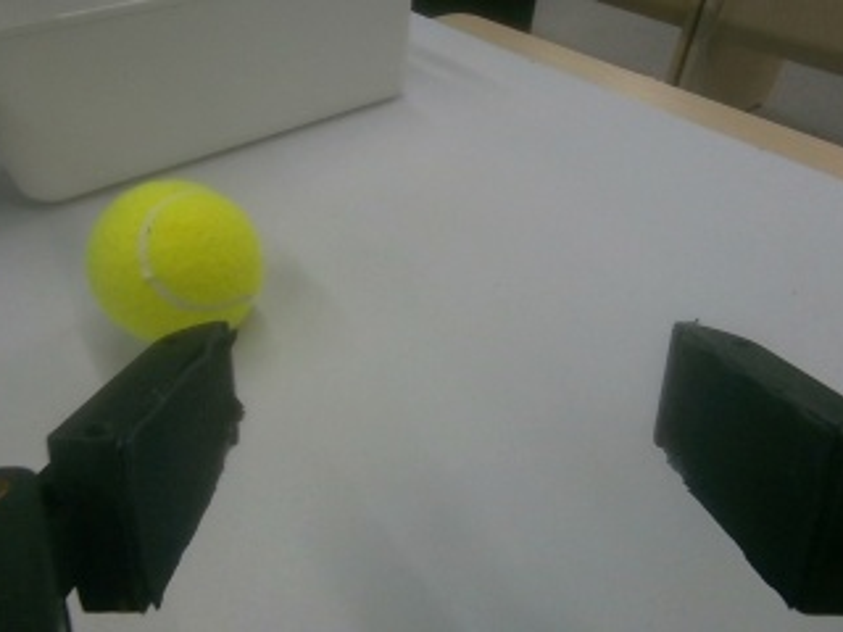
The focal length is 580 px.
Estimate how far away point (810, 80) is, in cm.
193.1
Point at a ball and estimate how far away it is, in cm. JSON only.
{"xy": [175, 259], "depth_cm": 20.1}
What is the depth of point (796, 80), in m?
1.940
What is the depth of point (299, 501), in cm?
19.6
